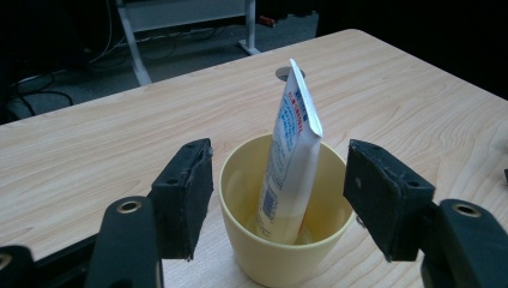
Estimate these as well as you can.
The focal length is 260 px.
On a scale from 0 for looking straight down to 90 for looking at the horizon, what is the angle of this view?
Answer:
44 degrees
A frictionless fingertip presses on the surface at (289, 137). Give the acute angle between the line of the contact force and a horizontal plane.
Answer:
21 degrees
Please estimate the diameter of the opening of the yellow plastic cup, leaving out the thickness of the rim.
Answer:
8.0 centimeters
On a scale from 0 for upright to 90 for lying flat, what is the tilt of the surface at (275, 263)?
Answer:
4 degrees
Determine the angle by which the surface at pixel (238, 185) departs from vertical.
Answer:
6 degrees
